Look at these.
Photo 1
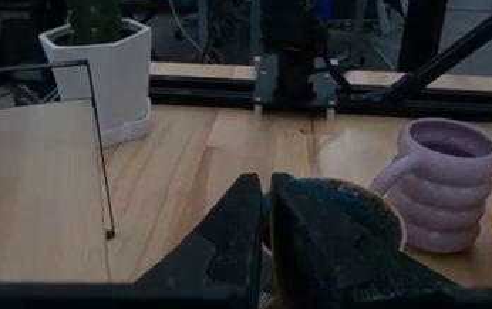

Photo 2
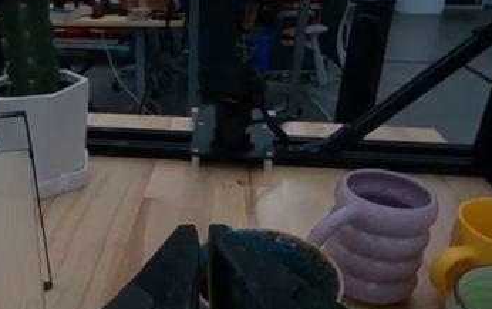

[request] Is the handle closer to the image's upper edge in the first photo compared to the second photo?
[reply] Yes
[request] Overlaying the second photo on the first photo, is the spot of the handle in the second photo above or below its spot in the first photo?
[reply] Below
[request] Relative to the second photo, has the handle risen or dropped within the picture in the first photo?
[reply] Risen
